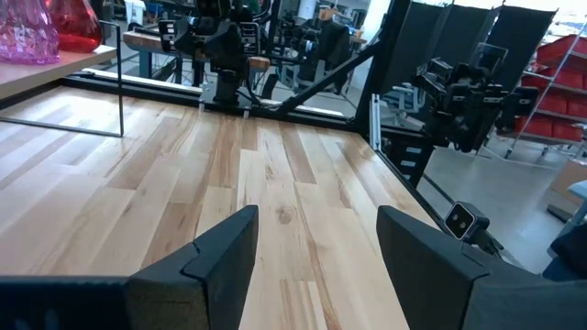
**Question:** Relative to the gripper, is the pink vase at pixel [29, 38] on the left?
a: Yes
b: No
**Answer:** a

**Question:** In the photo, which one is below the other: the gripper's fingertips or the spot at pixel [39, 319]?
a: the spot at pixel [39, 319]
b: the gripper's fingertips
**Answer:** a

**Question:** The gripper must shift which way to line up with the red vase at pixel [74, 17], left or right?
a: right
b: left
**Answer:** b

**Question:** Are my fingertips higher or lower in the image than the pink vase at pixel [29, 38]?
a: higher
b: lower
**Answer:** b

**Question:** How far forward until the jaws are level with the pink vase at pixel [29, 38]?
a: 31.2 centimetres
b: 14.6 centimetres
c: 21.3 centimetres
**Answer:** c

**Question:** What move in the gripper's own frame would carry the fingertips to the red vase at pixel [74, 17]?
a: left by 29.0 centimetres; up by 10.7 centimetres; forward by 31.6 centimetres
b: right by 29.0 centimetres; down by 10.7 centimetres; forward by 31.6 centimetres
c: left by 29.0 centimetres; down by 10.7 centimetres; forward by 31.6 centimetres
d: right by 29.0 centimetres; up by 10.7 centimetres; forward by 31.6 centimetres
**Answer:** a

